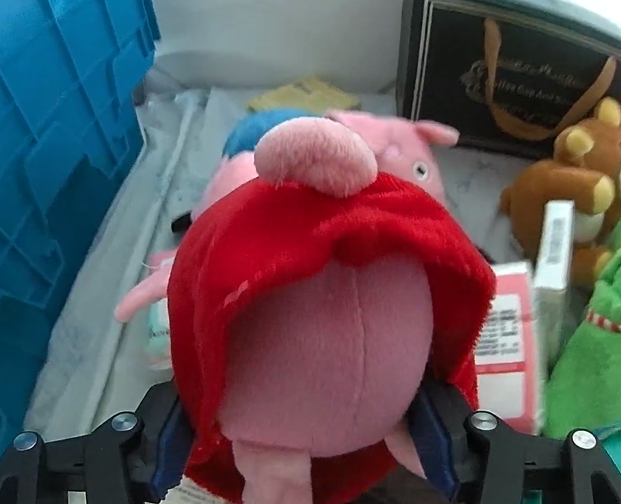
**Range to the spot at (52,216)?**
216 mm.

**From the spot at (52,216), how far is the spot at (213,301)?**
227 mm.

**I'm wondering how far the spot at (138,235) is from the spot at (194,174).**
90 mm.

**Depth reading at the spot at (237,30)?**
416 mm.

**In this picture, how far from the camera is the spot at (194,174)?**
361 mm.

**How much is the distance from the spot at (407,56) to the spot at (237,30)?**
244 mm.

**How far away does the spot at (407,56) sit from the point where this was shot?**
311 mm.

